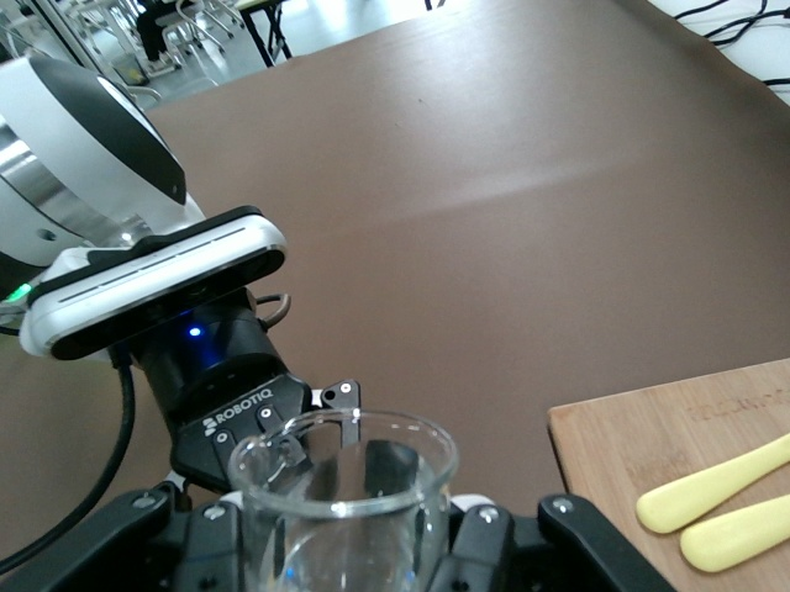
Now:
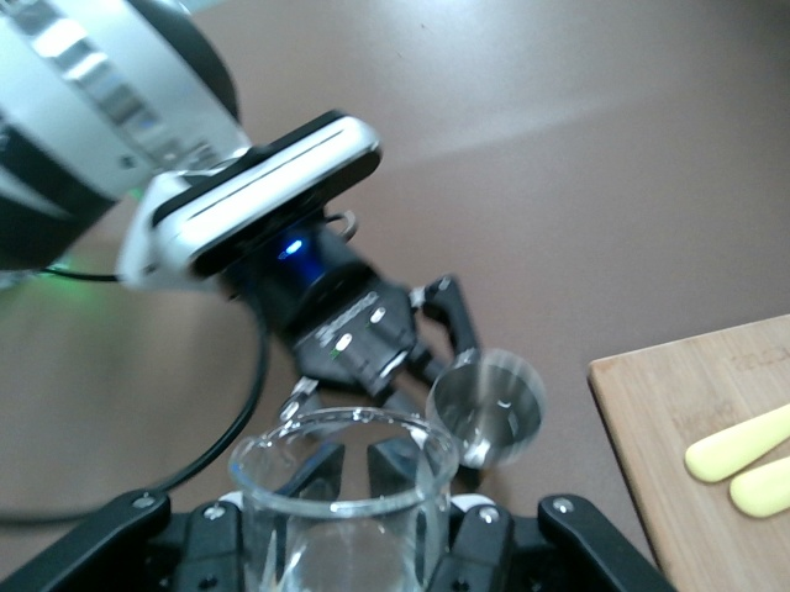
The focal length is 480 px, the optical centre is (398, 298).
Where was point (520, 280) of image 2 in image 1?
[489, 329]
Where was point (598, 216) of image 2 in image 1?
[567, 271]
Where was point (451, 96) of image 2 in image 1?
[439, 161]
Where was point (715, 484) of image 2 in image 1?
[666, 535]
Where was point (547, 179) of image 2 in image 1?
[522, 236]
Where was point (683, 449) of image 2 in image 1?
[635, 499]
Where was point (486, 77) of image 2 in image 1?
[473, 145]
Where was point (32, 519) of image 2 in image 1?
out of view
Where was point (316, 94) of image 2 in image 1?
[317, 157]
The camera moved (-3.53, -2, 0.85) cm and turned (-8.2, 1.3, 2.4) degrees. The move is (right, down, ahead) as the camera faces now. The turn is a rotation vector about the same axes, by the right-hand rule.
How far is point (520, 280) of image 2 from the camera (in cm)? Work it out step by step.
In image 1: (489, 329)
Lens distortion: small
With the camera's turn undone = (489, 329) rotated by (8.2, -1.3, -2.4) degrees = (478, 257)
Parallax in x = 478 - 520 = -42 px
Pixels from centre = 478 - 398 = 80 px
Depth = (focal length * move right - pixels from centre * move ahead) / parallax = (480 * (-3.53) - 80 * 0.85) / (-42) = (-1694.4 - 68) / (-42) = -1762.4 / (-42) = 42.0 cm
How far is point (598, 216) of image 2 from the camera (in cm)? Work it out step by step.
In image 1: (567, 271)
Lens distortion: small
With the camera's turn undone = (567, 271) rotated by (8.2, -1.3, -2.4) degrees = (555, 195)
Parallax in x = 555 - 598 = -43 px
Pixels from centre = 555 - 398 = 157 px
Depth = (focal length * move right - pixels from centre * move ahead) / parallax = (480 * (-3.53) - 157 * 0.85) / (-43) = (-1694.4 - 133.45) / (-43) = -1827.85 / (-43) = 42.5 cm
